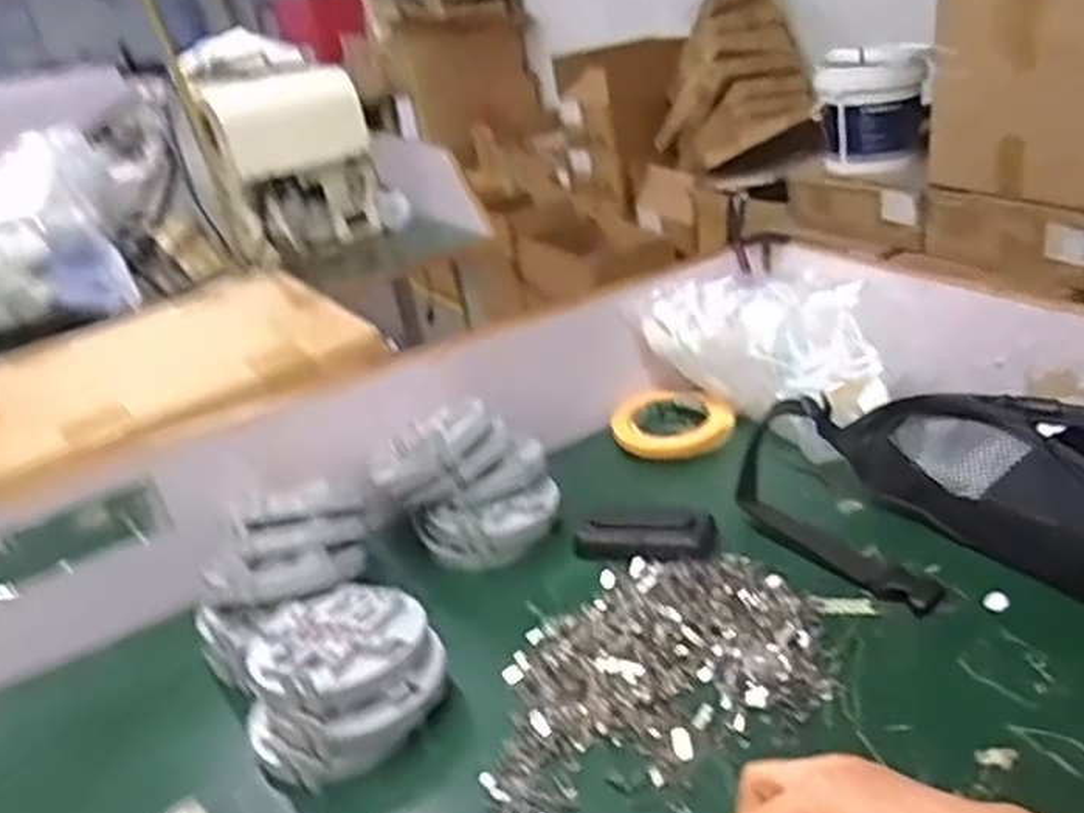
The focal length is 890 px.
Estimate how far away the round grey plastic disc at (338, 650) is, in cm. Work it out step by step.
Edge pixels: (249, 682), (429, 619)
True span ≈ 11.7 cm
Apparent span = sqrt((429 - 249)^2 + (682 - 619)^2) = 191 px
Distance from the camera = focal length * true span / apparent span = 890 * 11.7 / 191 = 54.5 cm
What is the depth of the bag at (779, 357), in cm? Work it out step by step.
Edge pixels: (651, 353), (878, 353)
True span ≈ 20.4 cm
Apparent span = 878 - 651 = 227 px
Distance from the camera = focal length * true span / apparent span = 890 * 20.4 / 227 = 80.0 cm
